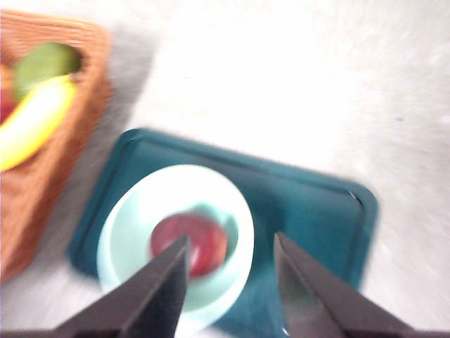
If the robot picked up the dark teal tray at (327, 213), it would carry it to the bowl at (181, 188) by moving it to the left in the frame.
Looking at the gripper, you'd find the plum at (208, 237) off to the left in this shot.
